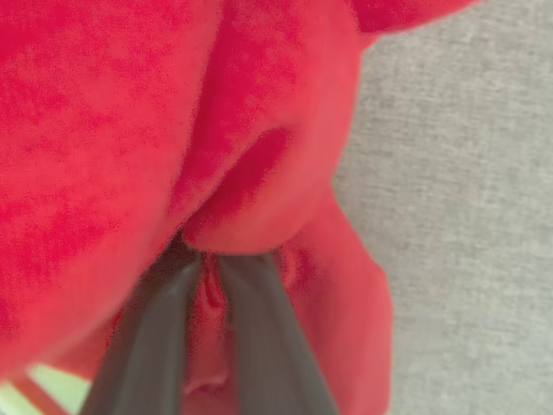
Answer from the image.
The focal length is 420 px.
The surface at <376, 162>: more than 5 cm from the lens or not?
Yep.
